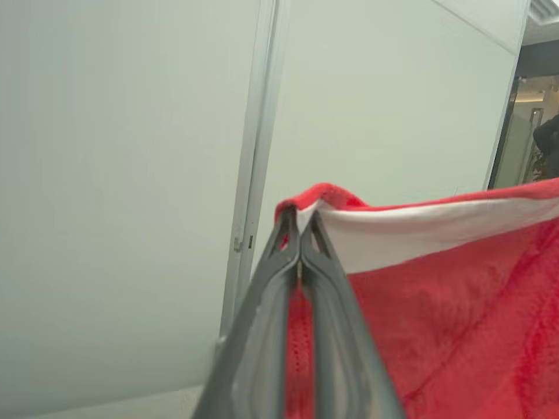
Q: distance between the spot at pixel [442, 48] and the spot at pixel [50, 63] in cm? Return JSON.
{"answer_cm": 98.4}
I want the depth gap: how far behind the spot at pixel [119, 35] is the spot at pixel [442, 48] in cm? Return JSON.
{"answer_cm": 35.0}
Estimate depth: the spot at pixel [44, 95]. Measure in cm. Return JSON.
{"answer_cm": 45.3}
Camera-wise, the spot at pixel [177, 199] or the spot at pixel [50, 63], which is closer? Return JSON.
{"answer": "spot at pixel [50, 63]"}
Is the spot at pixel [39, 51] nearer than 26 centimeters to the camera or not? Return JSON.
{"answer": false}
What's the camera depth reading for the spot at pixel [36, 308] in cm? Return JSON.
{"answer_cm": 52.2}
